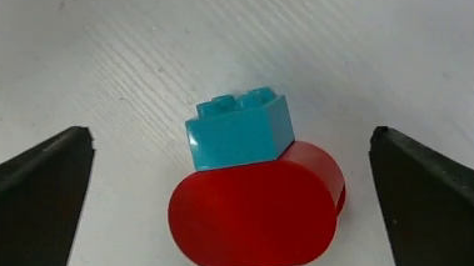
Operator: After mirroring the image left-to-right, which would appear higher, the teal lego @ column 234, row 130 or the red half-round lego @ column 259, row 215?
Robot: the teal lego
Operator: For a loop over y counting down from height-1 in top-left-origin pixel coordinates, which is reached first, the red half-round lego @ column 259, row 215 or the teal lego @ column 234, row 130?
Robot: the red half-round lego
